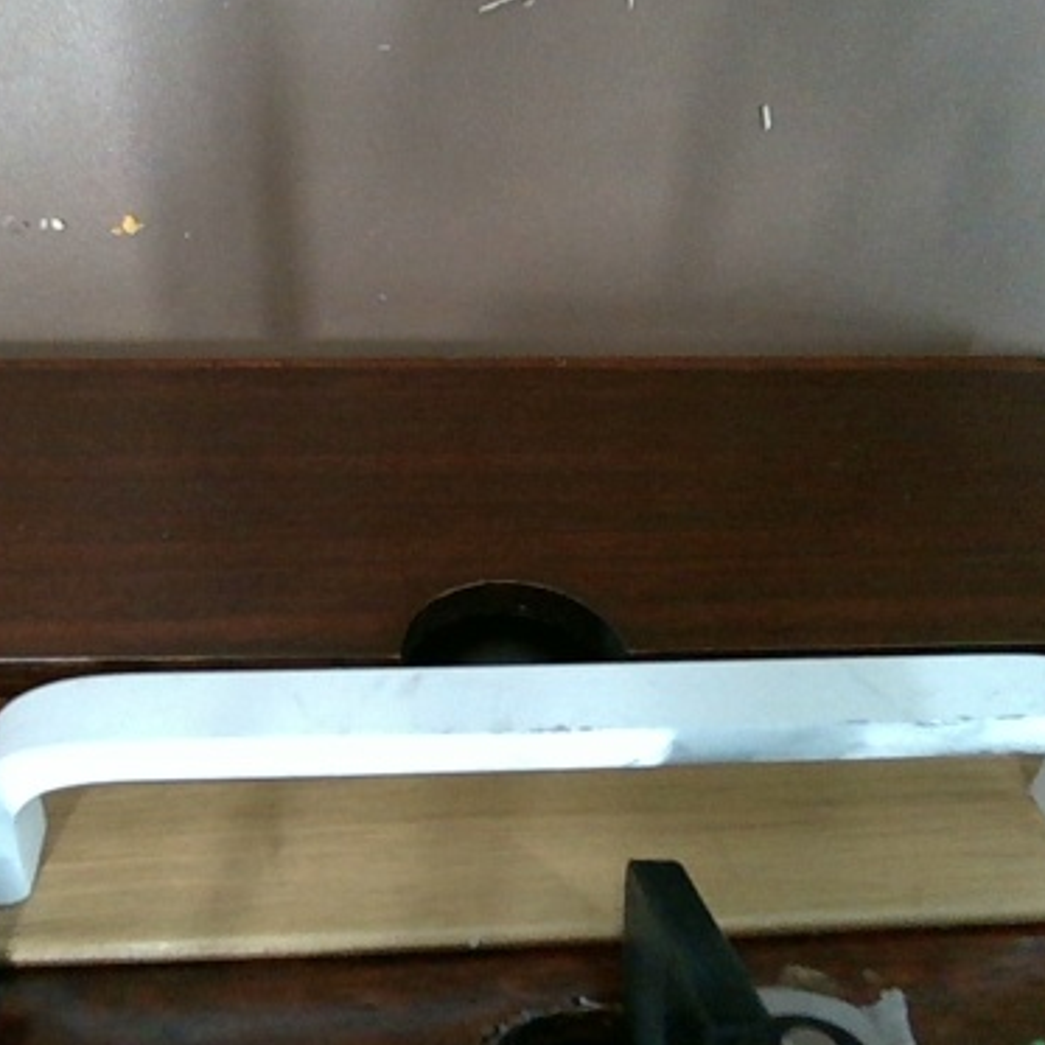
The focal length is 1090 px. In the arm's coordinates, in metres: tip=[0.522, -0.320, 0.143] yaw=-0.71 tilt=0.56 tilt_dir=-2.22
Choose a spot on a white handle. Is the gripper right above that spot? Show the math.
White handle: at (609, 715)
Going straight down, the gripper lands at: (306, 370)
Error right in the image: about 0.041 m
Error up in the image: about 0.041 m (measured in the arm's xy plane; from this camera angle, the point appears below the landing spot)
Image right, in the arm's axes = (cos(yaw), sin(yaw)) = (cos(-0.71), sin(-0.71)) = (0.758, -0.652)
Image up, in the arm's axes = (-sin(yaw), cos(yaw)) = (0.652, 0.758)
Move = error right * image right + error up * image up = 0.041 * (0.758, -0.652) + 0.041 * (0.652, 0.758) = (0.058, 0.004) m
Goal = tip + move = (0.522, -0.320) + (0.058, 0.004) = (0.580, -0.316) m
Distance to move = sqrt(0.058^2 + 0.004^2) = 0.058 m
Lined up (within 0.02 m)? 0.058 >= 0.02, so no
